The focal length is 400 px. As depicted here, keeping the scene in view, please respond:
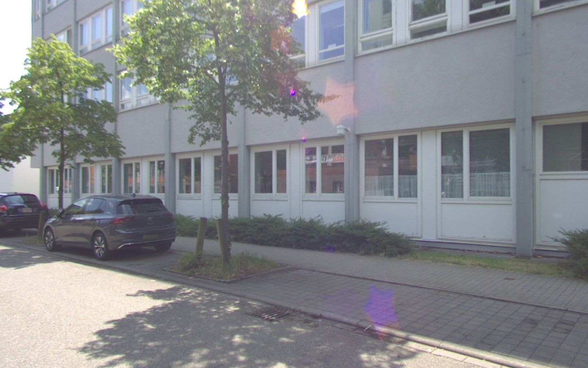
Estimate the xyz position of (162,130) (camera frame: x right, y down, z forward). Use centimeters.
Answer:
(-580, -230, 1808)

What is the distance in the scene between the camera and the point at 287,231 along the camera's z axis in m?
10.6

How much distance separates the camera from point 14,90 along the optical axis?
40.7ft

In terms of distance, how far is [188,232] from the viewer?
1330 centimetres

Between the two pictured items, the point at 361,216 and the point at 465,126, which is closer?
the point at 465,126

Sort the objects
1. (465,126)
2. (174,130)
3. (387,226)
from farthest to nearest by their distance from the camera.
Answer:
1. (174,130)
2. (387,226)
3. (465,126)

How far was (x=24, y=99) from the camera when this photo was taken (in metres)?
11.9

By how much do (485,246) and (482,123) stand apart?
293cm

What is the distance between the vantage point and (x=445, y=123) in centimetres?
1001

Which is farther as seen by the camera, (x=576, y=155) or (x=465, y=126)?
(x=465, y=126)

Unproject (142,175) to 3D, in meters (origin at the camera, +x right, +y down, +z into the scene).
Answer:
(-7.18, -0.40, 19.44)

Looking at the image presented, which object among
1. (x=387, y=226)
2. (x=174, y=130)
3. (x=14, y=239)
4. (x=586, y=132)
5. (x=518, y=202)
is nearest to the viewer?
(x=586, y=132)

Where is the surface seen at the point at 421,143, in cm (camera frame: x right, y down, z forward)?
(389, -121, 1211)

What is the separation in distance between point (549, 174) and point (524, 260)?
2.06m

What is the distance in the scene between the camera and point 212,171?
1616cm

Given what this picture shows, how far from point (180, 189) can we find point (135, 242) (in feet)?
28.7

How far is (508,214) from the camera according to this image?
365 inches

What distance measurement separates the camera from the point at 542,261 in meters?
8.16

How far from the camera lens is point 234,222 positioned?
12353 mm

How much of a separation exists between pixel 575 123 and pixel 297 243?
22.6 ft

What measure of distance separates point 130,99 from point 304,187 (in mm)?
11497

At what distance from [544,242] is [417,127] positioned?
13.1 ft

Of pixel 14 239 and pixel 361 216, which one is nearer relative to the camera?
pixel 361 216
